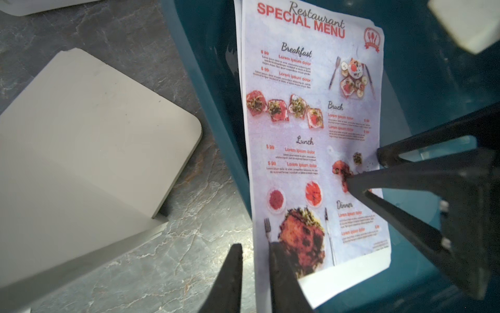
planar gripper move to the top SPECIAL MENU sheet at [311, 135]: 2 in right, 1 in up
